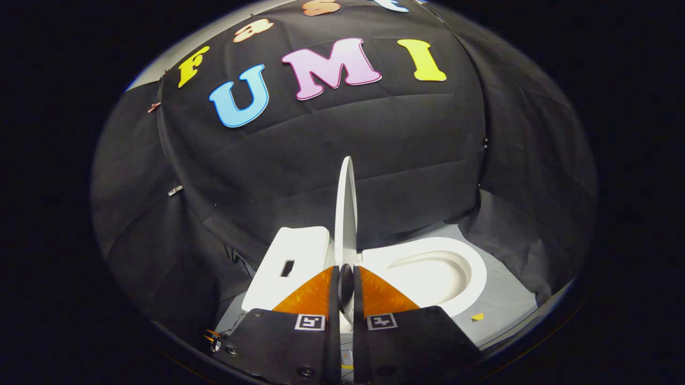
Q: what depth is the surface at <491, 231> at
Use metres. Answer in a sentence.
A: The estimated depth of the surface at <491, 231> from the camera is 0.912 m.
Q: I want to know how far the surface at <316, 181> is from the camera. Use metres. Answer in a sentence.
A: The distance from the camera to the surface at <316, 181> is 0.882 m.
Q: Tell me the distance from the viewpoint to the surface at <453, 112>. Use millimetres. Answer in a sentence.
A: Relative to the camera, the surface at <453, 112> sits at a depth of 664 mm.
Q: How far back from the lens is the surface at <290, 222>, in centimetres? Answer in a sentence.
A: The depth of the surface at <290, 222> is 105.1 cm.
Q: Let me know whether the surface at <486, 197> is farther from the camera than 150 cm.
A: Nope
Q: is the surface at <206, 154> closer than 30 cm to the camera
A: Nope
